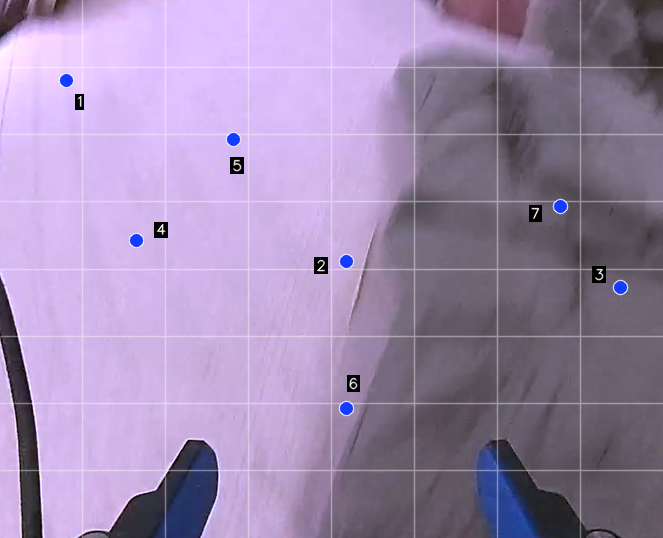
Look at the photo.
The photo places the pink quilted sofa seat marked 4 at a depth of 10 in.
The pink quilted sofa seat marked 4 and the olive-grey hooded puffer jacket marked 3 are 11 in apart.
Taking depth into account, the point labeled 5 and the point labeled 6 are 8 in apart.
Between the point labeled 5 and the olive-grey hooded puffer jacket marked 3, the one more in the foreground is the olive-grey hooded puffer jacket marked 3.
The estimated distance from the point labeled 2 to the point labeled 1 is 13 in.
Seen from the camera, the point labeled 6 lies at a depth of 8 in.
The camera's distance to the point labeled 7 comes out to 9 in.
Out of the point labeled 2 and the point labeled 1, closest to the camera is the point labeled 2.
